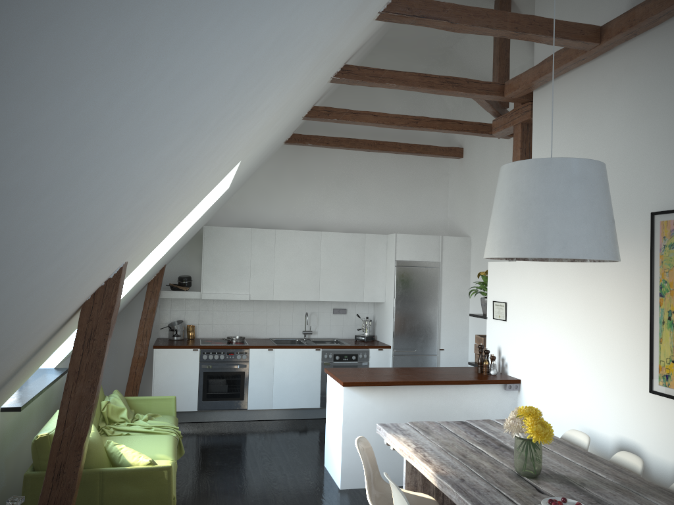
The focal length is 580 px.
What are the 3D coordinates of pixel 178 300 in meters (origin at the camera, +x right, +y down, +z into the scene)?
(-2.06, 0.62, 7.59)

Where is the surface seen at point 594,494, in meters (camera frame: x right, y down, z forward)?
(1.28, 1.21, 2.91)

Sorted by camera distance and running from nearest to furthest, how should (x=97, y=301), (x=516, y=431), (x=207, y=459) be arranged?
(x=97, y=301)
(x=516, y=431)
(x=207, y=459)

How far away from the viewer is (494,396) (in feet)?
17.4

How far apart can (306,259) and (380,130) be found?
223 cm

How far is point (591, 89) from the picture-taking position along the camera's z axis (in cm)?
453

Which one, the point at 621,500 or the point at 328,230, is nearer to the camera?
the point at 621,500

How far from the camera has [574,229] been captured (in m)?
2.84

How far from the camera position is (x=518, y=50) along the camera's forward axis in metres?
6.60

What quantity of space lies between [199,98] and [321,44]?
1.29 meters

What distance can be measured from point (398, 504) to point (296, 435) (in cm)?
372

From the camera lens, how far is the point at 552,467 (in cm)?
331

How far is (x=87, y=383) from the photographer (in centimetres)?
280

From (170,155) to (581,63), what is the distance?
12.5 ft

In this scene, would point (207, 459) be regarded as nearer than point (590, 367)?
No

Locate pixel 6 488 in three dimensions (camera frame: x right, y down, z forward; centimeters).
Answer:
(-213, 153, 376)

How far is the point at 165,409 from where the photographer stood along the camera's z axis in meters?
5.57

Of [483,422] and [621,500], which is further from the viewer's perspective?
[483,422]

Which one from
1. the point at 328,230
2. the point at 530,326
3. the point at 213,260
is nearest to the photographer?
the point at 530,326

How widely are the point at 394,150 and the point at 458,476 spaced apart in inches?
214

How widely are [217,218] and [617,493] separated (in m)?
5.90

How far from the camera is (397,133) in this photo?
8.37 m

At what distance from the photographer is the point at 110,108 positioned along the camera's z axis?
904mm
